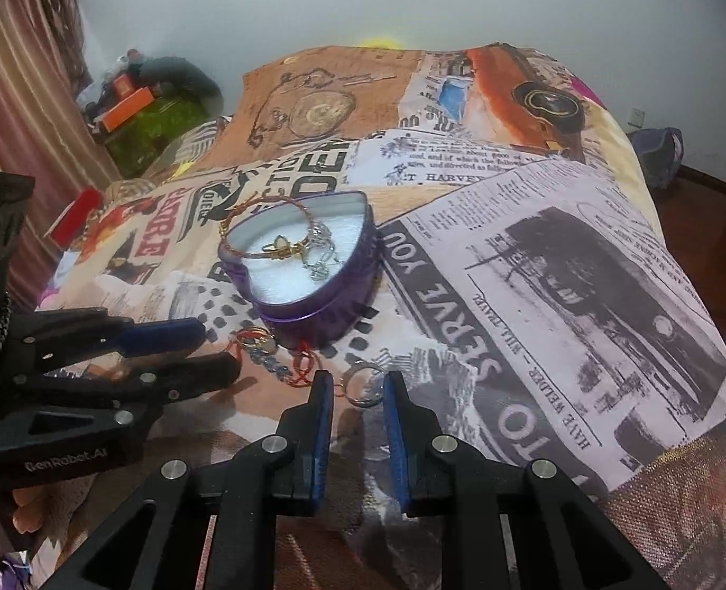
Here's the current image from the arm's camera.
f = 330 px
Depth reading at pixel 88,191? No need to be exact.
approx. 92 cm
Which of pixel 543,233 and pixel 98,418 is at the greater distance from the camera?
pixel 543,233
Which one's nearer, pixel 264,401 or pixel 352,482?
pixel 352,482
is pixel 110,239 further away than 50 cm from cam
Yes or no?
no
